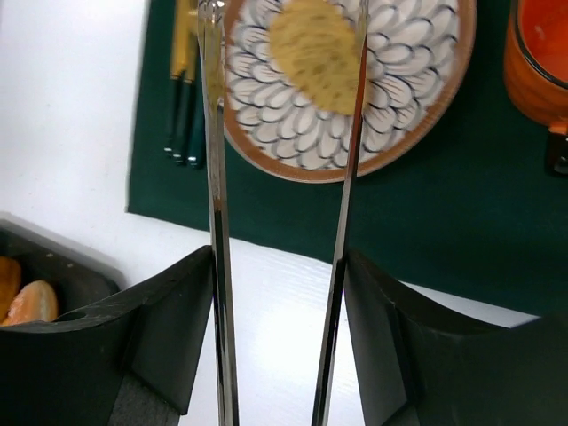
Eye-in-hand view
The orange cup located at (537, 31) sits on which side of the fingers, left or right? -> Measured against the claw, the orange cup located at (537, 31) lies right.
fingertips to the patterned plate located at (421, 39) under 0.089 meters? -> No.
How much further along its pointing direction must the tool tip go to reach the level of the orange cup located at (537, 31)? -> The remaining forward travel before the fingers are even with the orange cup located at (537, 31) is 0.149 meters.
